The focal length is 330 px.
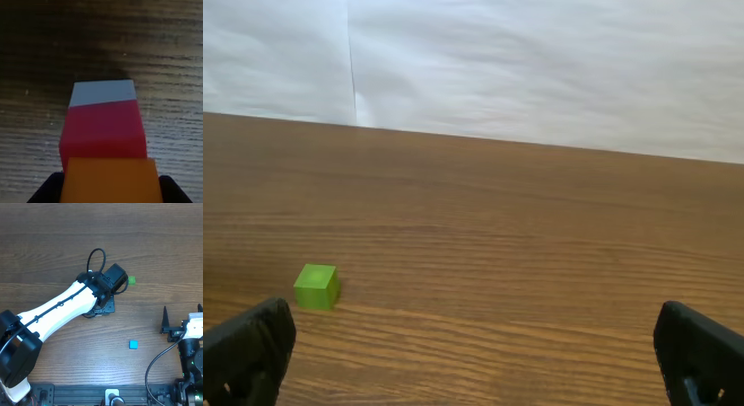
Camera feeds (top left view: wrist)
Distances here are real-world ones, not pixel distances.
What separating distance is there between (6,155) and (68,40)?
6.3 centimetres

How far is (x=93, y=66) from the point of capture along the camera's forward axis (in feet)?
0.466

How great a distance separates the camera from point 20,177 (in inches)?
6.42

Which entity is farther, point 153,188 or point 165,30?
point 165,30

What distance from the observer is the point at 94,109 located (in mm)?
120

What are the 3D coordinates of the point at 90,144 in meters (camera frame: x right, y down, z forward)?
(-0.003, 0.013, 0.100)

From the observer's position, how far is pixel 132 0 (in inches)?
5.18

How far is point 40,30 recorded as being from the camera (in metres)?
0.136

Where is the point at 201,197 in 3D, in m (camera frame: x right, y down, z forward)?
(0.050, 0.048, 0.168)

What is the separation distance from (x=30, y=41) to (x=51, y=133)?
0.044 metres

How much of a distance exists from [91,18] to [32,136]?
0.200 feet

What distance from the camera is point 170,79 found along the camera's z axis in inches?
5.70

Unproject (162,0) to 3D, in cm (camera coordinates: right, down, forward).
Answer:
(2.5, -4.1, 13.2)

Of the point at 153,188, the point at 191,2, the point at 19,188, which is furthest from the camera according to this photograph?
the point at 19,188

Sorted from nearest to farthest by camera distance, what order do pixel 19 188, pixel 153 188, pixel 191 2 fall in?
1. pixel 153 188
2. pixel 191 2
3. pixel 19 188

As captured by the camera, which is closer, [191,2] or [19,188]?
[191,2]

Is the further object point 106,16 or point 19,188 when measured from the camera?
point 19,188

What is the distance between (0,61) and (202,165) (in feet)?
0.348

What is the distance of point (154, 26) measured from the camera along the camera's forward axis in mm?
136

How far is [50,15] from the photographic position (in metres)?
0.134

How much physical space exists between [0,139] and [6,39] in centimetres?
4.8

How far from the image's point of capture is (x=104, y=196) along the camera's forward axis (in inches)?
3.35
